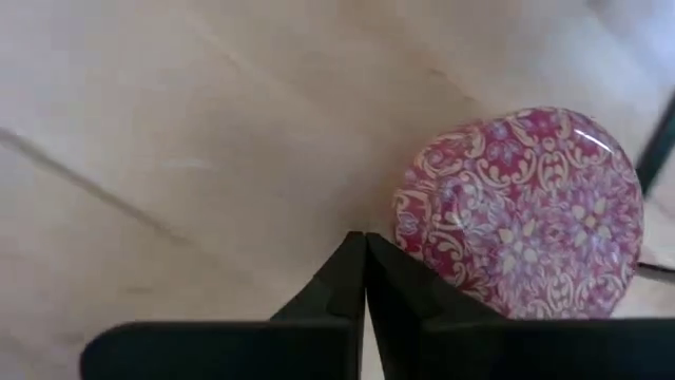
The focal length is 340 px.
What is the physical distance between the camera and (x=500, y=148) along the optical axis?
95mm

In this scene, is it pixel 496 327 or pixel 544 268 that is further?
pixel 544 268

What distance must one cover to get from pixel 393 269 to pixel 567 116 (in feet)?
0.231

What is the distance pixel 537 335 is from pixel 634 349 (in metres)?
0.010

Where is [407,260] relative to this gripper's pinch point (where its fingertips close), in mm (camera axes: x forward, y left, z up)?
(-26, -7, 2)

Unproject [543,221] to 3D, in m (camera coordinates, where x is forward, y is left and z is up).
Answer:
(0.097, -0.060, -0.009)

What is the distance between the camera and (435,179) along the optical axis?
0.310ft

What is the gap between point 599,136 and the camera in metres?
0.100

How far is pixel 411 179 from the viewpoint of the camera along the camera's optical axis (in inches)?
3.81

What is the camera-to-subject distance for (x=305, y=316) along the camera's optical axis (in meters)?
0.058

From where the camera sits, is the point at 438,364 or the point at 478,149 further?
the point at 478,149

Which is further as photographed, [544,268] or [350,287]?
[544,268]

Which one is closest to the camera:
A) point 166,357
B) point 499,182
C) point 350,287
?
point 166,357

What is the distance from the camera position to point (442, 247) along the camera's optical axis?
0.093 meters

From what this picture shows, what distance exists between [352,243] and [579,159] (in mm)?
70

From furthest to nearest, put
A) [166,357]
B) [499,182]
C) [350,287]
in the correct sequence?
1. [499,182]
2. [350,287]
3. [166,357]

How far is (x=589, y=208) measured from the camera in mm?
100

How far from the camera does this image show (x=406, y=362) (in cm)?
6.7

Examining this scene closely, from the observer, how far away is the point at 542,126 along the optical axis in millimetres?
97

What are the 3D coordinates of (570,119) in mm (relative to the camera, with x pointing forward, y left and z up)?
(99, -68, 21)

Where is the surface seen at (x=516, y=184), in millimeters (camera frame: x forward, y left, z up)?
(95, -51, 2)

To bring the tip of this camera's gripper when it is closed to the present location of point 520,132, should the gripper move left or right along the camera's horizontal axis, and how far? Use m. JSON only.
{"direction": "right", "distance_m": 0.042}

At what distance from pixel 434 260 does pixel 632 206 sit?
0.214 feet

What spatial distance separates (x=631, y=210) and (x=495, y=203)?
4.6cm

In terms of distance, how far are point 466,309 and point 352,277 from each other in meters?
0.024

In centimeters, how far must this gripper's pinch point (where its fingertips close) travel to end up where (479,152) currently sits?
4.4
